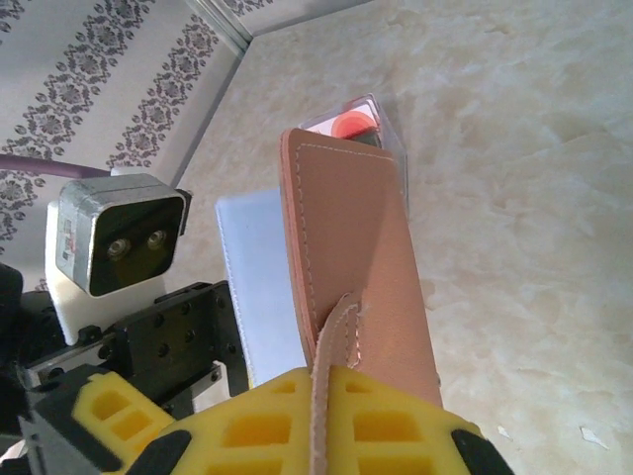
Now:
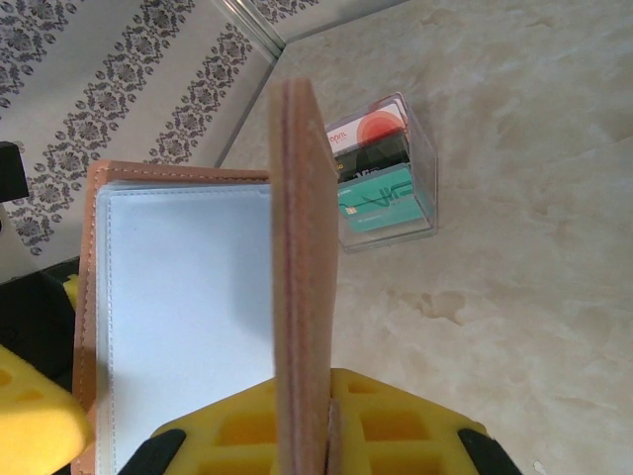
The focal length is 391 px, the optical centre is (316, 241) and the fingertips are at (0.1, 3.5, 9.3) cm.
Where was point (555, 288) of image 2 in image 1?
[513, 274]
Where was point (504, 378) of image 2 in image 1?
[471, 355]
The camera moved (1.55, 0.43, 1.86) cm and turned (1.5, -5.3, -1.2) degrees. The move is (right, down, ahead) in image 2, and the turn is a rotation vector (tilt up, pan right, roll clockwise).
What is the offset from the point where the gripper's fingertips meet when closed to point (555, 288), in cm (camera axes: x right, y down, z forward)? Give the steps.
In image 1: (513, 274)
Lens distortion: small
Corrected for the turn = (513, 274) rotated by (-1.5, 5.3, 1.2) degrees = (560, 291)
Disparity in x = 560 − 555 = 5 px, too small to triangulate
Depth by eye ≈ 27.9 cm
Right of the camera ≈ 17.3 cm
Down from the camera ≈ 3.4 cm
Offset = (right, down, depth) − fingertips = (17.3, 3.4, 27.9) − (0.1, 3.5, 9.3) = (17.2, -0.1, 18.6) cm
Between the fingers? no
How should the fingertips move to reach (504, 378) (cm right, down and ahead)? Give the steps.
In image 1: (471, 355)
Lens distortion: small
Corrected for the turn = (471, 355) rotated by (-1.5, 5.3, 1.2) degrees = (513, 375)
Disparity in x = 513 − 504 = 9 px, too small to triangulate
Depth by eye ≈ 27.4 cm
Right of the camera ≈ 13.4 cm
Down from the camera ≈ 9.7 cm
Offset = (right, down, depth) − fingertips = (13.4, 9.7, 27.4) − (0.1, 3.5, 9.3) = (13.3, 6.2, 18.1) cm
Between the fingers? no
